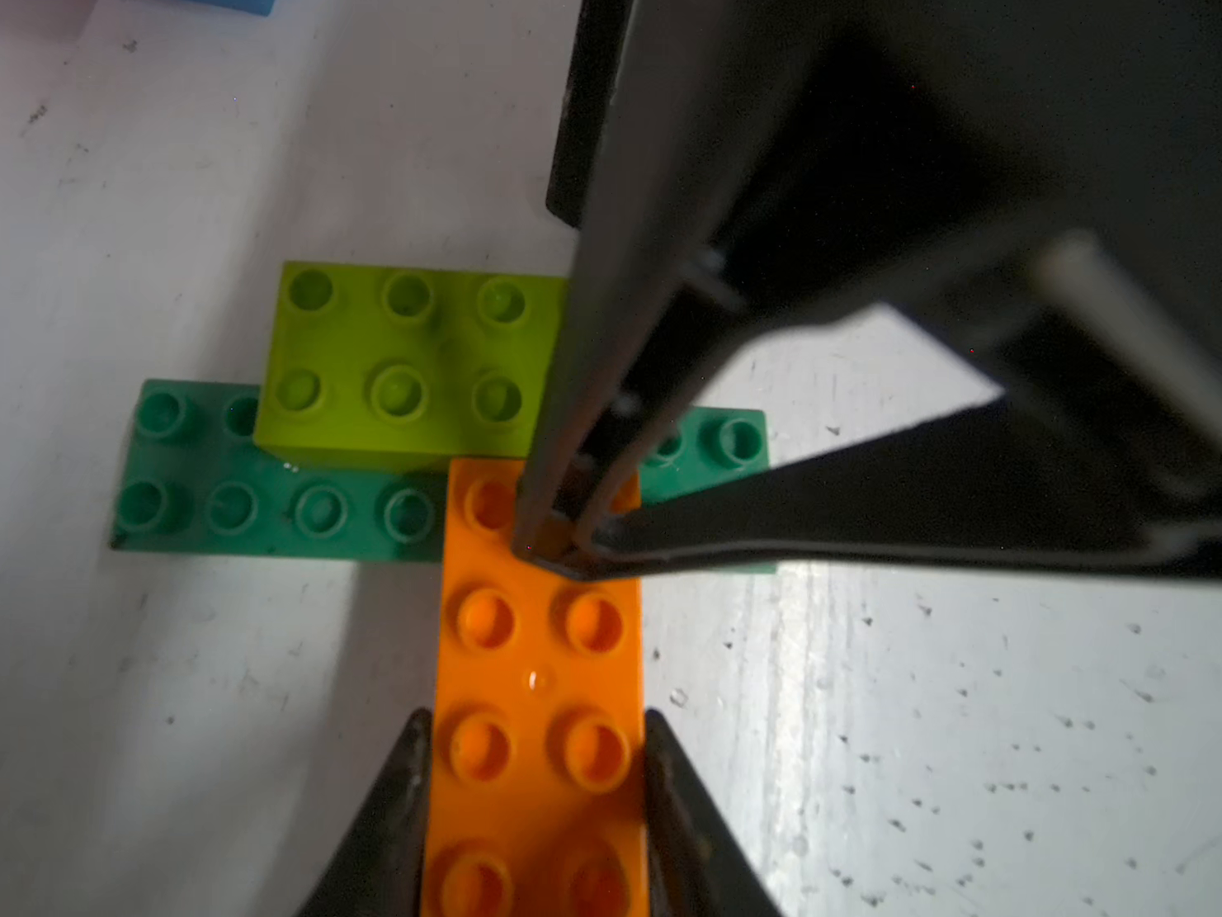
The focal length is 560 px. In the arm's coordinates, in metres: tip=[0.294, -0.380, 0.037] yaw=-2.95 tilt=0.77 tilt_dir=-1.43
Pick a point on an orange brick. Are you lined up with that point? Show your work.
Orange brick: at (538, 621)
Going straight down, the gripper lands at: (535, 731)
Offset right in the image: about 0.000 m
Offset up in the image: about 0.017 m
Image right, in the arm's axes = (cos(yaw), sin(yaw)) = (cos(-2.95), sin(-2.95)) = (-0.982, -0.190)
Image up, in the arm's axes = (-sin(yaw), cos(yaw)) = (0.190, -0.982)
Move = offset right * image right + offset up * image up = 0.000 * (-0.982, -0.190) + 0.017 * (0.190, -0.982) = (0.003, -0.017) m
Target = tip + move = (0.294, -0.380) + (0.003, -0.017) = (0.297, -0.397) m
Length of the move = sqrt(0.003^2 + (-0.017)^2) = 0.017 m
Lined up (within 0.02 m)? 0.017 < 0.02, so yes
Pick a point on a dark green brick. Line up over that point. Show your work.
Dark green brick: at (278, 515)
Going straight down, the gripper lands at: (535, 731)
Offset right in the image: about -0.049 m
Offset up in the image: about 0.035 m
Image right, in the arm's axes = (cos(yaw), sin(yaw)) = (cos(-2.95), sin(-2.95)) = (-0.982, -0.190)
Image up, in the arm's axes = (-sin(yaw), cos(yaw)) = (0.190, -0.982)
Move = offset right * image right + offset up * image up = -0.049 * (-0.982, -0.190) + 0.035 * (0.190, -0.982) = (0.055, -0.025) m
Target = tip + move = (0.294, -0.380) + (0.055, -0.025) = (0.349, -0.405) m
Length of the move = sqrt(0.055^2 + (-0.025)^2) = 0.060 m
Lined up before the move (within 0.02 m)? 0.060 >= 0.02, so no
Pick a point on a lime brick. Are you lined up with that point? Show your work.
Lime brick: at (397, 352)
Going straight down, the gripper lands at: (535, 731)
Offset right in the image: about -0.024 m
Offset up in the image: about 0.059 m
Image right, in the arm's axes = (cos(yaw), sin(yaw)) = (cos(-2.95), sin(-2.95)) = (-0.982, -0.190)
Image up, in the arm's axes = (-sin(yaw), cos(yaw)) = (0.190, -0.982)
Move = offset right * image right + offset up * image up = -0.024 * (-0.982, -0.190) + 0.059 * (0.190, -0.982) = (0.035, -0.053) m
Target = tip + move = (0.294, -0.380) + (0.035, -0.053) = (0.329, -0.433) m
Length of the move = sqrt(0.035^2 + (-0.053)^2) = 0.064 m
Lined up (within 0.02 m)? 0.064 >= 0.02, so no
